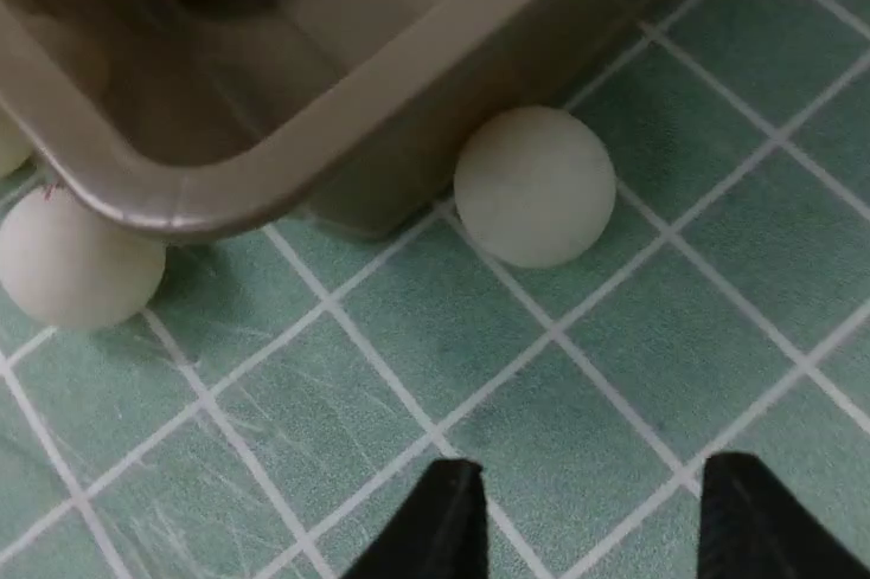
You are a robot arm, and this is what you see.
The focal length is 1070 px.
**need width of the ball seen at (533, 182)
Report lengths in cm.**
4.0 cm

